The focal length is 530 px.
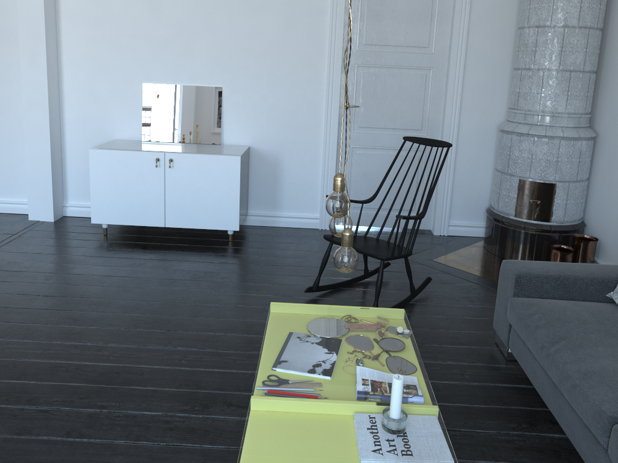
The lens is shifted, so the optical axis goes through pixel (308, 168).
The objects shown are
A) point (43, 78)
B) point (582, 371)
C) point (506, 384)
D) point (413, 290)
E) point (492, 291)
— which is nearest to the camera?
point (582, 371)

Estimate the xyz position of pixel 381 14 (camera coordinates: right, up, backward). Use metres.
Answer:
(0.62, 1.31, -4.55)

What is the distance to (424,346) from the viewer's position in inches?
112

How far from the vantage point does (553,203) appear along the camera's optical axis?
160 inches

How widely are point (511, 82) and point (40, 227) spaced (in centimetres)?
422

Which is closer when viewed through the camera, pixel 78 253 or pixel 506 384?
pixel 506 384

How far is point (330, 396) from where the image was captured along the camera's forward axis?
984 centimetres

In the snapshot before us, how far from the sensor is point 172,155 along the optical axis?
419cm

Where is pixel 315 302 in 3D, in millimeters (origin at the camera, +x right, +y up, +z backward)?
(40, -841, -3329)

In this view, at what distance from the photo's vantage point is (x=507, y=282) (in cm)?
275

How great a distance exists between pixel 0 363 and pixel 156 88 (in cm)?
267

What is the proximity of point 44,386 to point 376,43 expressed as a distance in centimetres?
350

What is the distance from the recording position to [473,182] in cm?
475

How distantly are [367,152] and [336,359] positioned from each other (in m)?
6.46

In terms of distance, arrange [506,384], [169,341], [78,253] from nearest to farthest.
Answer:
[506,384] → [169,341] → [78,253]

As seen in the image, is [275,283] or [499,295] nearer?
[499,295]

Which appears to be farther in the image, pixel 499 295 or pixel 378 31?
pixel 378 31

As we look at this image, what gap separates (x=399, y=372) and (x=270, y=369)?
8.87 ft

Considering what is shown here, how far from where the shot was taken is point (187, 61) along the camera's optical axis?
460 centimetres

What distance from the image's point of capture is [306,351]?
9.77 metres

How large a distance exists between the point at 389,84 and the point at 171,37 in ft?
6.34

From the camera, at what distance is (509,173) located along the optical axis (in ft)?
13.8

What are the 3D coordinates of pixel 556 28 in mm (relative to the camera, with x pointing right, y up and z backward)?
(1813, 1030, -3899)
